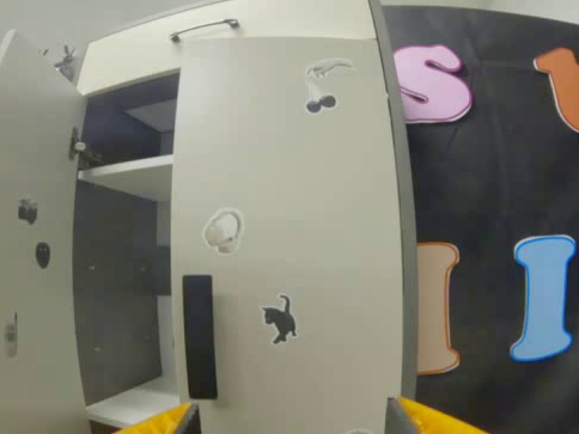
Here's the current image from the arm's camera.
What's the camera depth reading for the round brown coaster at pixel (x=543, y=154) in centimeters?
I don't see a round brown coaster.
